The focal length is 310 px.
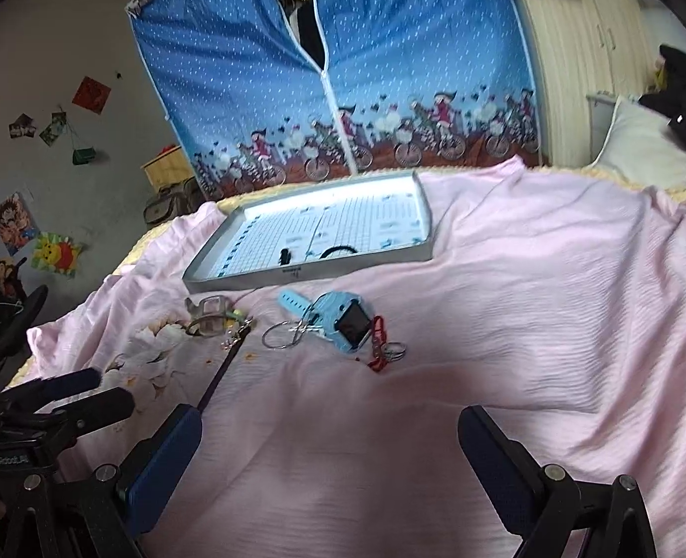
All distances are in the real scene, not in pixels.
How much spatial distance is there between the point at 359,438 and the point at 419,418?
0.136ft

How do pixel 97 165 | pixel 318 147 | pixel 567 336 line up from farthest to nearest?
pixel 97 165 > pixel 318 147 > pixel 567 336

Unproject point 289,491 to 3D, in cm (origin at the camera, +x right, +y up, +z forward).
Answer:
(-3.3, -13.3, 15.8)

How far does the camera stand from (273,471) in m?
0.17

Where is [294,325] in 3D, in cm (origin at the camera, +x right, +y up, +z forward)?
(-5.0, -4.7, 30.7)

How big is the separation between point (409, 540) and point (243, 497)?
0.11 metres

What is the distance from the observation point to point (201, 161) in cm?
126.9

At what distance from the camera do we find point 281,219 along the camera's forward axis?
0.54 m

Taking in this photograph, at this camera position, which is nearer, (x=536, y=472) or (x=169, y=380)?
(x=536, y=472)

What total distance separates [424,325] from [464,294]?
0.06m

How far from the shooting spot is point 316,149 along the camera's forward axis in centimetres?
114.5

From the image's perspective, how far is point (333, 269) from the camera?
351mm

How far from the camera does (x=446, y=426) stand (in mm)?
169

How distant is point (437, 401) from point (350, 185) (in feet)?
1.44

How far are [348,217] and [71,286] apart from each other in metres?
2.14

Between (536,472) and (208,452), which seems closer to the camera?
(536,472)

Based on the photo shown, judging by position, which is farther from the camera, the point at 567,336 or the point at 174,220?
the point at 174,220

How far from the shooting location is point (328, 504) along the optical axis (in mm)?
148

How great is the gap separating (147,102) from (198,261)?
2.82 m

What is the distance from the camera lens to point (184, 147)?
123.2cm

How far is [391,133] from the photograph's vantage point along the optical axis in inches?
41.07

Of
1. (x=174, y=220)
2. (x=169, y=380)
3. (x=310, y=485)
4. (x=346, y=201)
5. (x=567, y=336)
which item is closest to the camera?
(x=310, y=485)

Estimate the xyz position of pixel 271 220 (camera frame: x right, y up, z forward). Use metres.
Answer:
(-0.129, 0.109, 0.546)
